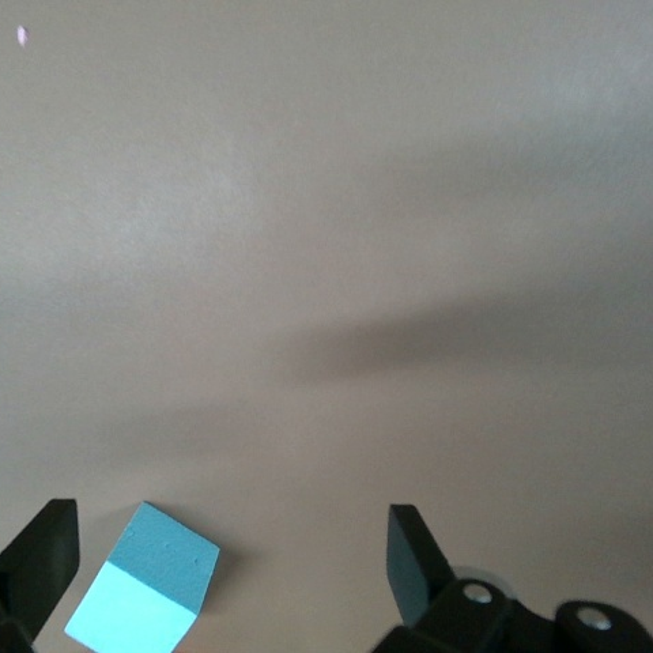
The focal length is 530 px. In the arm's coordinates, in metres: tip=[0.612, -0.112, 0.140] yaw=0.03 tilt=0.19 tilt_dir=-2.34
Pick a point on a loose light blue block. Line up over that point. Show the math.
Loose light blue block: at (148, 582)
Going straight down, the gripper lands at: (282, 384)
Offset right in the image ≈ -0.070 m
Offset up in the image ≈ -0.098 m
Image right, in the arm's axes = (cos(yaw), sin(yaw)) = (cos(0.03), sin(0.03)) = (1.000, 0.030)
Image up, in the arm's axes = (-sin(yaw), cos(yaw)) = (-0.030, 1.000)
Move = offset right × image right + offset up × image up = -0.070 × (1.000, 0.030) + (-0.098) × (-0.030, 1.000) = (-0.067, -0.100) m
Target = tip + move = (0.612, -0.112) + (-0.067, -0.100) = (0.545, -0.212) m
Distance to move = √((-0.067)² + (-0.100)²) = 0.120 m
Lined up to begin with (within 0.02 m)? 0.120 ≥ 0.02, so no
